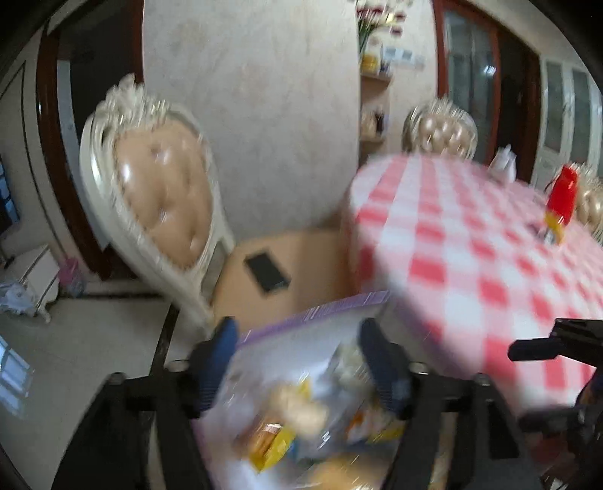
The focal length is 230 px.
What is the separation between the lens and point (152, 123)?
0.41 m

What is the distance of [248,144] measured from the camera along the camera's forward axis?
967 millimetres

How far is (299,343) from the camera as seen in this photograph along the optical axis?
26.5 centimetres

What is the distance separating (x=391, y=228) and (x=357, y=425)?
0.984ft

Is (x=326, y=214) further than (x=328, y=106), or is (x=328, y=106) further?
(x=326, y=214)

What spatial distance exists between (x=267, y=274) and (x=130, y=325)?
3.649ft

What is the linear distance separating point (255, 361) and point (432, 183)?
0.63 meters

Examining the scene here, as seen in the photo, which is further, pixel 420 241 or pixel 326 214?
pixel 326 214

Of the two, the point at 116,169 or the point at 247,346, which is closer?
the point at 247,346

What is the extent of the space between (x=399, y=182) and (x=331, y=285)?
0.33 m

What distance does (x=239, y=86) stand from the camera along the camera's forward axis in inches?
30.95

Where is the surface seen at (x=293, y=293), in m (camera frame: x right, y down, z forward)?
(-0.013, 0.084, 0.582)

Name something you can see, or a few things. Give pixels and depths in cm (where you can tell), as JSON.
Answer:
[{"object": "red-capped bottle", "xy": [562, 204]}, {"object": "dark phone", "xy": [268, 271], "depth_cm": 63.6}]

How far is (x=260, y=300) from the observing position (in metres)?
0.57

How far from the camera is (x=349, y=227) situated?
0.43 metres

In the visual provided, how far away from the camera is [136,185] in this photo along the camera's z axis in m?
0.33

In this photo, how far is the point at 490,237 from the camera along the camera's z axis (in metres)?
0.34

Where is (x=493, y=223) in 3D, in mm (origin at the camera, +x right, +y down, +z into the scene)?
(445, -85, 385)
